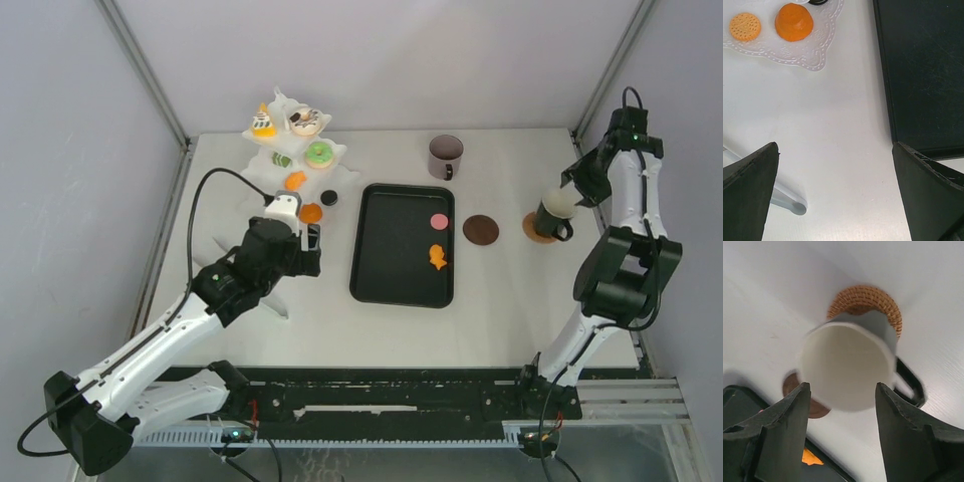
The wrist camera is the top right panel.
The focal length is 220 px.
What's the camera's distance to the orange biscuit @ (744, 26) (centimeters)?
about 33.9 centimeters
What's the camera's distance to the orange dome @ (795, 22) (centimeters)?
about 33.2 centimeters
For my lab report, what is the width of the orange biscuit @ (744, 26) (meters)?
about 0.050 meters
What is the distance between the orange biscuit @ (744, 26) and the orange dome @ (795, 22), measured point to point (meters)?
about 0.081 meters
